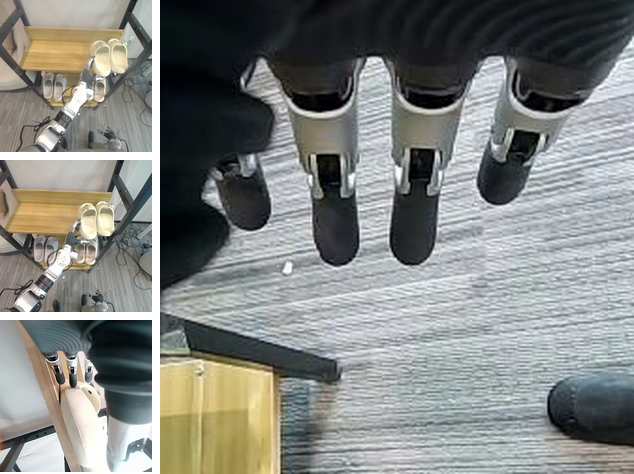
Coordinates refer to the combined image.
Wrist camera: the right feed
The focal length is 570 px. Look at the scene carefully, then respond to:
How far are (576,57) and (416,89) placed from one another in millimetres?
28

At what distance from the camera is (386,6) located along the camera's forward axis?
6.8 cm

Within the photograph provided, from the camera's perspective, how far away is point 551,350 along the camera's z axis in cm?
54.9

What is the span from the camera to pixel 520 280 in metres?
0.580

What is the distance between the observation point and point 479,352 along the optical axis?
574 millimetres

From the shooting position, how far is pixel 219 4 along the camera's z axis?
0.150 feet

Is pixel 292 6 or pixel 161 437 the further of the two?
pixel 161 437

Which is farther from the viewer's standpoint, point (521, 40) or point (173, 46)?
point (521, 40)

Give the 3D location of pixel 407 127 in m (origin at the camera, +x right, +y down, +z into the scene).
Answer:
(0.002, -0.023, 0.123)

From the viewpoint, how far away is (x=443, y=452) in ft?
1.833

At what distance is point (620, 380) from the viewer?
0.508 metres

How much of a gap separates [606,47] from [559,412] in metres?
0.488

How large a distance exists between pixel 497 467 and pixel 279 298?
0.317 meters

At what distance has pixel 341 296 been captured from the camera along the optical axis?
0.650m

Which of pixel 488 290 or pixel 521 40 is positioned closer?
pixel 521 40

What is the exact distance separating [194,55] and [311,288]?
63.1cm

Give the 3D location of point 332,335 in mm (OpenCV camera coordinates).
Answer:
(-75, 113, 640)
